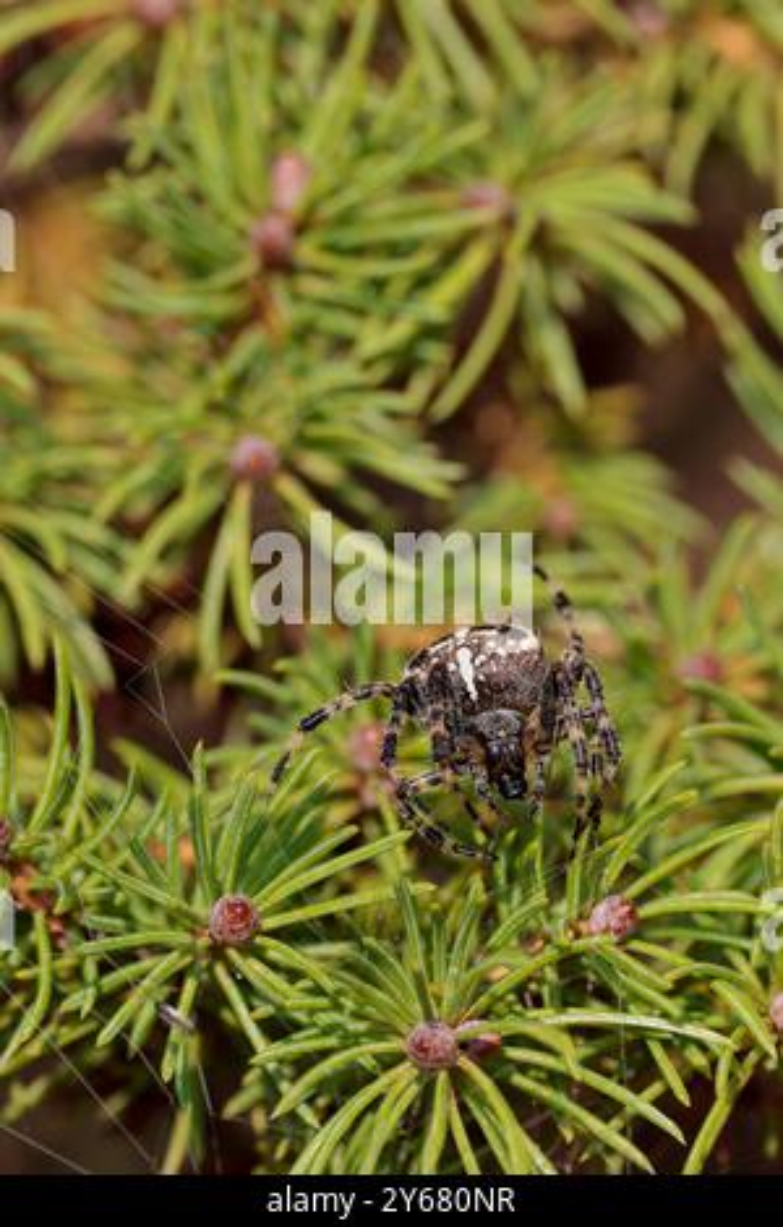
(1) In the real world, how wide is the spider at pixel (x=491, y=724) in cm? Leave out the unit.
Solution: 2.2
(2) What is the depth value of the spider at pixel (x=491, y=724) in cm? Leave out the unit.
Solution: 18.2
